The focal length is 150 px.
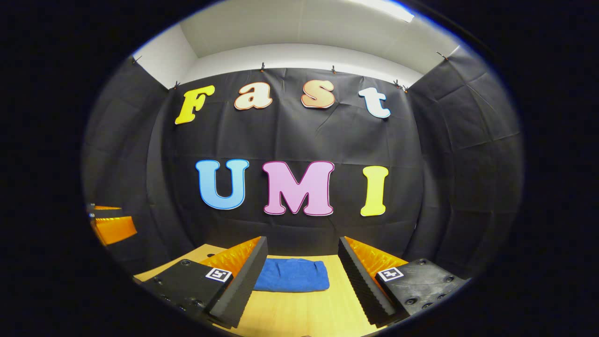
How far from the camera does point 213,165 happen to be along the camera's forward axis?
27.03 inches

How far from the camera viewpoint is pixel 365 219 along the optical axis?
77.3 cm

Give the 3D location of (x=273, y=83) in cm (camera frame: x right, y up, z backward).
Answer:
(-17.0, 64.7, -79.9)

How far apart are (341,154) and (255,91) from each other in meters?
0.688

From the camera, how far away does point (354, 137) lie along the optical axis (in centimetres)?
78.4

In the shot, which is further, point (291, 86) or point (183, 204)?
point (291, 86)

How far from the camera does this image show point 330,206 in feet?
2.509

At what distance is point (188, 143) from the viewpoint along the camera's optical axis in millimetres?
635

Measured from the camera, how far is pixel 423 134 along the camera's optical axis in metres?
0.802

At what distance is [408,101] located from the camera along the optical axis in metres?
0.875

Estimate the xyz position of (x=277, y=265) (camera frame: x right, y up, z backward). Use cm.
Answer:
(-12.3, -56.0, -64.7)

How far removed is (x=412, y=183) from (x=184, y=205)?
4.512 feet

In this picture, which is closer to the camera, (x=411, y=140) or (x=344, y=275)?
(x=344, y=275)

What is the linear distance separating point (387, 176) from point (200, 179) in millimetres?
1055

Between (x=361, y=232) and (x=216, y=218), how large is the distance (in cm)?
82.4

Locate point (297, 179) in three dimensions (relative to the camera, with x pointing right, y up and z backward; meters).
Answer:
(-0.016, -0.043, -0.776)

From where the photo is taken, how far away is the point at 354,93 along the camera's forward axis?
0.825 m

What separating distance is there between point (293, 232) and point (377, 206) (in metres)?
0.516

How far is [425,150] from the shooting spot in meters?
0.794

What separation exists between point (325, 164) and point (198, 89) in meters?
0.972

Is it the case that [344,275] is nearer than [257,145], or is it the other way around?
[344,275]
